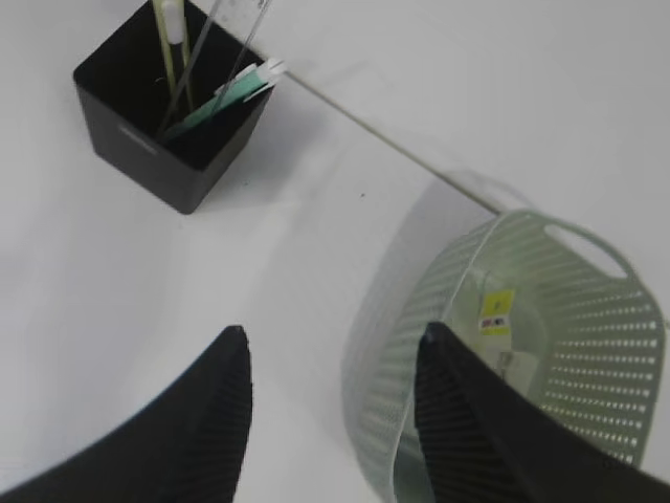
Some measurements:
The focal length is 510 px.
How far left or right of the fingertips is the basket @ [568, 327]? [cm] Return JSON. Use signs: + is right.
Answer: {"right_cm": 18.6}
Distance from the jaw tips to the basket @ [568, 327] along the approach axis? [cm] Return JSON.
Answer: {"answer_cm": 22.7}
